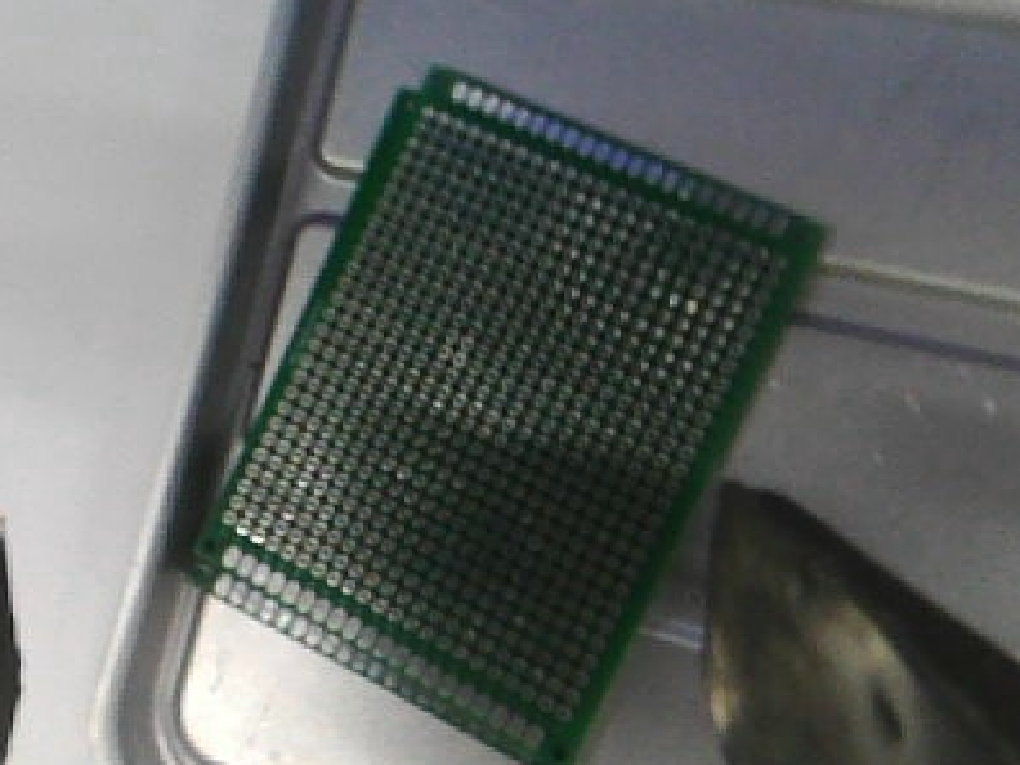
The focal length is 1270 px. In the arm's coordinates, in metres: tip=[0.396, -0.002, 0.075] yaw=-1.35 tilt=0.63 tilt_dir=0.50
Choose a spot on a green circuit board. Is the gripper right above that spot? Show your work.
Green circuit board: pixel (511, 400)
Spot straight below the gripper: (455, 591)
Offset right in the picture ~ 0.009 m
Offset up in the picture ~ 0.027 m
Picture right, in the arm's axes = (cos(yaw), sin(yaw)) = (cos(-1.35), sin(-1.35)) = (0.219, -0.976)
Picture up, in the arm's axes = (-sin(yaw), cos(yaw)) = (0.976, 0.219)
Move = offset right * picture right + offset up * picture up = 0.009 * (0.219, -0.976) + 0.027 * (0.976, 0.219) = (0.028, -0.003) m
Target = tip + move = (0.396, -0.002) + (0.028, -0.003) = (0.424, -0.005) m
Length of the move = sqrt(0.028**2 + (-0.003)**2) = 0.028 m
Lined up (within 0.02 m)? 0.028 >= 0.02, so no
